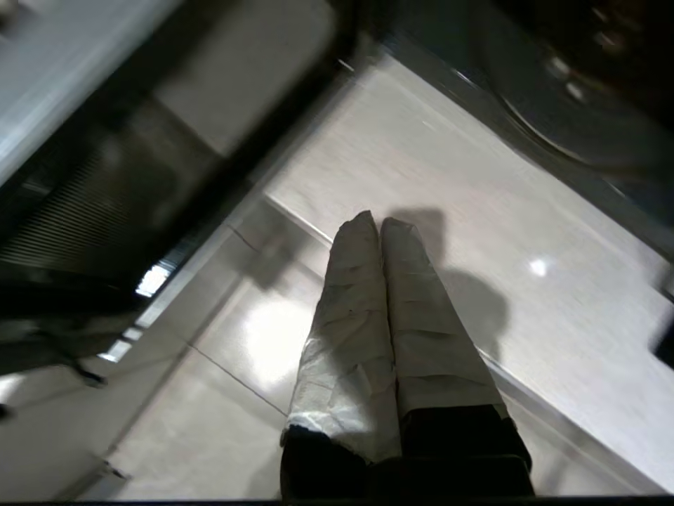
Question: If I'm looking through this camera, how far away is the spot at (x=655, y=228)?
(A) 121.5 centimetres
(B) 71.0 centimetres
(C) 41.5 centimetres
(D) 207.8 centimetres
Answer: (C)

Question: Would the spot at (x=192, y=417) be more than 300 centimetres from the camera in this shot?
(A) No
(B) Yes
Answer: (A)

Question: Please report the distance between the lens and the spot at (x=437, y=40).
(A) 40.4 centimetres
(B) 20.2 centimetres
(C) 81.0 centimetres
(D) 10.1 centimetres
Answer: (A)

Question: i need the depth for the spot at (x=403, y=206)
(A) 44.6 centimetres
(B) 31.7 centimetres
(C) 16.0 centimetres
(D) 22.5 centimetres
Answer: (A)

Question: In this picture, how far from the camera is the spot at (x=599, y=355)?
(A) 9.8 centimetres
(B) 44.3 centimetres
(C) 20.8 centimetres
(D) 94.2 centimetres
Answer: (B)

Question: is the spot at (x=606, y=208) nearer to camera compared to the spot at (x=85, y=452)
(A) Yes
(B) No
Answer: (A)

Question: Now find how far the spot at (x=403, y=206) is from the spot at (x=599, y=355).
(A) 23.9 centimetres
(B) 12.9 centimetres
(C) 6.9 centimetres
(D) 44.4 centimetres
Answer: (A)

